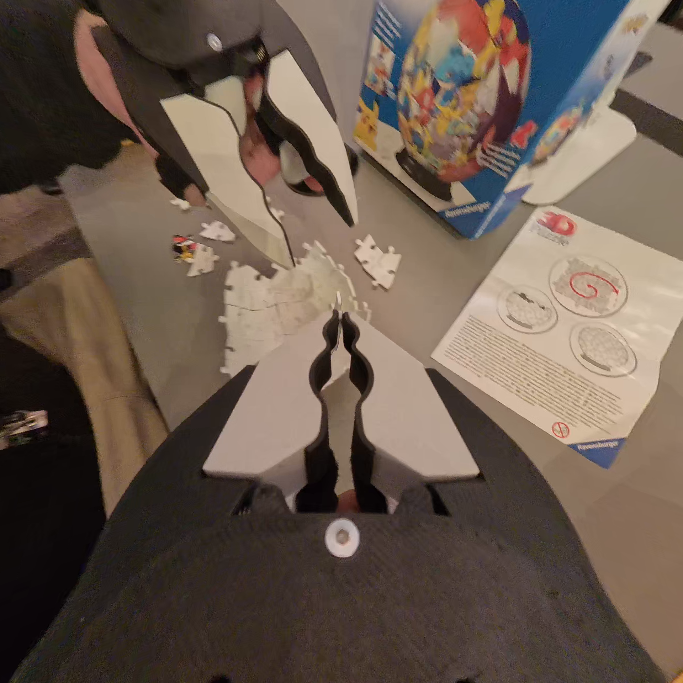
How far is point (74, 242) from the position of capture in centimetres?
131.6

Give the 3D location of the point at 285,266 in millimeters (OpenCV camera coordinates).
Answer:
(-33, -44, 169)

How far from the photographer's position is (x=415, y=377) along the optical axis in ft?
0.300

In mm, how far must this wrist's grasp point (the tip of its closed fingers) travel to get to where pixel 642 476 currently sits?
250

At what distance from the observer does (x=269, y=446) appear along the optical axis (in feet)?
0.227

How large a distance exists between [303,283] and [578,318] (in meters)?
0.246

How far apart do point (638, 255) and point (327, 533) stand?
0.369 metres

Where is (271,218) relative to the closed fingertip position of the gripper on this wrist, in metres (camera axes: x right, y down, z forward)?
(-0.038, -0.052, 0.003)

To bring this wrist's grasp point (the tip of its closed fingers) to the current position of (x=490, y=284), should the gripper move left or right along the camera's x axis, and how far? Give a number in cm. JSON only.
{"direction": "right", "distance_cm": 14.0}

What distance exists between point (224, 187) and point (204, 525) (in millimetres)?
149

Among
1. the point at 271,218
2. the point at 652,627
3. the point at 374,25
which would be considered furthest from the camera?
the point at 374,25

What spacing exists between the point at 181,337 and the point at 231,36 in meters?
0.229

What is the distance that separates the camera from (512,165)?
0.711 ft

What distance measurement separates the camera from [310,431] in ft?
0.240

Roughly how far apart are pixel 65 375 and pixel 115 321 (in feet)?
0.218

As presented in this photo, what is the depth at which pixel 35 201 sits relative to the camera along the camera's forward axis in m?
1.437

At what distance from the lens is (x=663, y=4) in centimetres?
15.9

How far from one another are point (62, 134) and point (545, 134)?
34.0 cm

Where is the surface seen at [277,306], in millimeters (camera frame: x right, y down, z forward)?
(-60, -32, 268)

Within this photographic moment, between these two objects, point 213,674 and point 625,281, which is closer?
point 213,674

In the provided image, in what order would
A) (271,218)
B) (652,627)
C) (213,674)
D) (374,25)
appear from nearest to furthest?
(213,674)
(271,218)
(652,627)
(374,25)

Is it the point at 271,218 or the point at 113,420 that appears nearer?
the point at 271,218

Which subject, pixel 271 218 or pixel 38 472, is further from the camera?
pixel 38 472

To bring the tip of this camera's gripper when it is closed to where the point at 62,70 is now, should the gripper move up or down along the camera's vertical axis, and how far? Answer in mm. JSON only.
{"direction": "up", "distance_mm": 152}

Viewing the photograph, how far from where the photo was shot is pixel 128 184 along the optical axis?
365 millimetres

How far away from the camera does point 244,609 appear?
0.137 ft

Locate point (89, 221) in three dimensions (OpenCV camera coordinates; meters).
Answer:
(-0.307, -0.146, 0.349)
